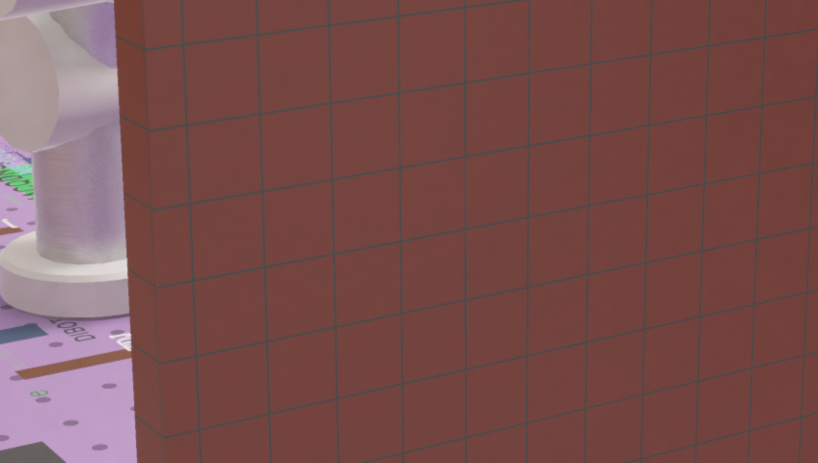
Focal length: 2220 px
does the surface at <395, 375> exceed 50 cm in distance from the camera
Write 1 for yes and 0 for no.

1

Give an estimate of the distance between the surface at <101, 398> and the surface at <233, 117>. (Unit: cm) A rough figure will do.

89

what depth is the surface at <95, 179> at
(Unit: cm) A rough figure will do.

162

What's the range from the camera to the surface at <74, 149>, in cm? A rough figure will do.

161

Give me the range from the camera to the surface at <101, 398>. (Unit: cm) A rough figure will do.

147

